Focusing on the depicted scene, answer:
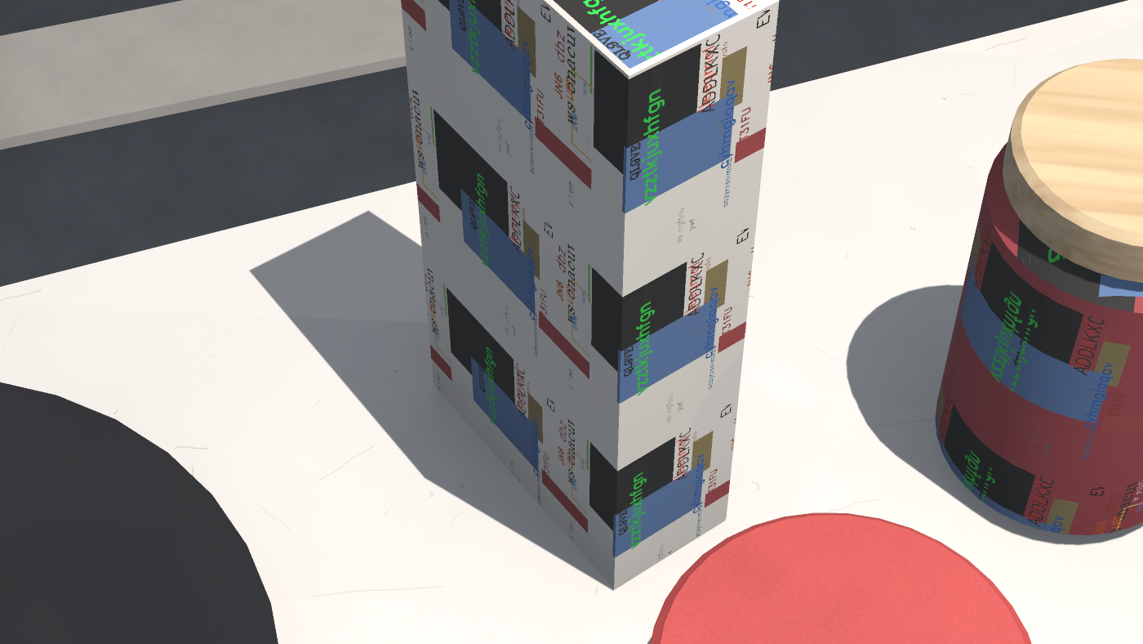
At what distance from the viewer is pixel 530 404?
48.6 centimetres

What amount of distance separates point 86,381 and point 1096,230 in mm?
276

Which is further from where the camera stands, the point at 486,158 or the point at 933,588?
the point at 486,158

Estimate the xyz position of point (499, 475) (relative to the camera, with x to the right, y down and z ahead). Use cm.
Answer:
(-1.9, 4.1, 52.1)

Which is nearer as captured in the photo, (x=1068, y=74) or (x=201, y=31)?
(x=1068, y=74)

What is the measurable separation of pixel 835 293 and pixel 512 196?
6.17 inches

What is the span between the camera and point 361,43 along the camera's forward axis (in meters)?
1.978

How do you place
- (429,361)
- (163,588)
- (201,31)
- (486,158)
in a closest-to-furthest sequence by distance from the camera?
(486,158) → (163,588) → (429,361) → (201,31)

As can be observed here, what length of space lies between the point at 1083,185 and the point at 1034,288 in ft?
0.088

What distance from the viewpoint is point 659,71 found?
370mm

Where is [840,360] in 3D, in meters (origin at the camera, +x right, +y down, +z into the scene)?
(0.075, 0.011, 0.547)

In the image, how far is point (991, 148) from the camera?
0.603m

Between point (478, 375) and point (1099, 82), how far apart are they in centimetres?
17.1

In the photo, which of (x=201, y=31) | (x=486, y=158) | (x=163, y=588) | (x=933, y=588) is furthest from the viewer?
(x=201, y=31)

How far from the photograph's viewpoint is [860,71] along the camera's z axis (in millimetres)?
626

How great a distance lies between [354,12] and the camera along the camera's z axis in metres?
2.009

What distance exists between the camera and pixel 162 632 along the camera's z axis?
1.563 ft

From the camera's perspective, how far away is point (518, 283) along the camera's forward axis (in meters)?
0.456

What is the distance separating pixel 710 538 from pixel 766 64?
159 mm

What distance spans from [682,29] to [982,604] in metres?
0.124

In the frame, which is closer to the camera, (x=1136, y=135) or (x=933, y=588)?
(x=933, y=588)

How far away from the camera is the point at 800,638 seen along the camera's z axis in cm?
36.9

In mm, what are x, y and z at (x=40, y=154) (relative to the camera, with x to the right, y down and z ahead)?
(-513, -162, 1892)
